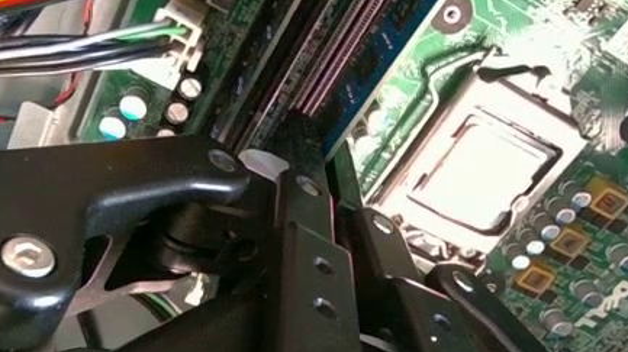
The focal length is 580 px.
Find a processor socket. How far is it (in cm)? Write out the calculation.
Pixel: (501, 145)
Opposite edges: (424, 232), (540, 99)
Size in the image = √((540 - 424)² + (232 - 99)²) = 176 px
Physical size ≈ 5.5 cm
Distance = focal length × physical size / size in the image = 580 × 5.5 / 176 = 18.1 cm
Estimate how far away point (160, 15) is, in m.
0.14
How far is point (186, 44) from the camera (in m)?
0.14
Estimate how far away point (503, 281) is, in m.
0.21
